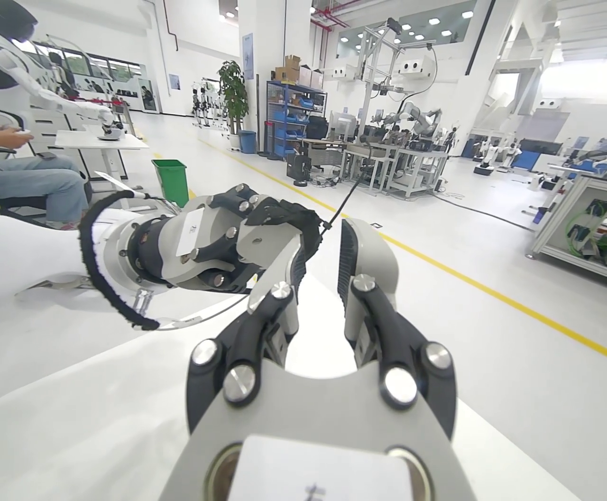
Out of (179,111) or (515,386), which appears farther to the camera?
(179,111)

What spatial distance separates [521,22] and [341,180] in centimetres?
565.3

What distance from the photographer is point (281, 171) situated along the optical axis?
4.331m

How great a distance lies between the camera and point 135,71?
5.544 metres

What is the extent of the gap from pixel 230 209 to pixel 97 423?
40.3 centimetres

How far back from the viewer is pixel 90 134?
6.689 ft

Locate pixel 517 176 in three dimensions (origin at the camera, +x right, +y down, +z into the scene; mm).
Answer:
(5806, -1726, 6289)

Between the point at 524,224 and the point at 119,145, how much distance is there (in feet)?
17.507

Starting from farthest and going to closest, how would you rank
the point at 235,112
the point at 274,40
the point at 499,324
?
the point at 235,112, the point at 274,40, the point at 499,324

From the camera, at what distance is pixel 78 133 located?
79.97 inches

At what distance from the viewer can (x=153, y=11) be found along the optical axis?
523.2 centimetres

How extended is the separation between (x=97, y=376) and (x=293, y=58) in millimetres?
5661

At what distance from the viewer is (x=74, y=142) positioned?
178.7cm

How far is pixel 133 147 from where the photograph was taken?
1.922m

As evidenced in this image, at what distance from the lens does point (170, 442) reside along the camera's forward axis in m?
0.292

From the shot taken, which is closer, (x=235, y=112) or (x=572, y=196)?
(x=572, y=196)

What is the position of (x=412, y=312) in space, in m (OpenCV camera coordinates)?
(0.639, 0.551, 1.478)

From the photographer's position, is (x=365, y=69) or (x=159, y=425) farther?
(x=365, y=69)

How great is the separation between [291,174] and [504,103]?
610.5cm

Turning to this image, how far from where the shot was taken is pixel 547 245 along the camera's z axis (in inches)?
90.38

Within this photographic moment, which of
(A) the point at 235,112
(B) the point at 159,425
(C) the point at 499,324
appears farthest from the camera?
(A) the point at 235,112

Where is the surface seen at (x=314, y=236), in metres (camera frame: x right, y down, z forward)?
(-0.005, 0.002, 0.149)

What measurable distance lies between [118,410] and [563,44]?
8.788 meters
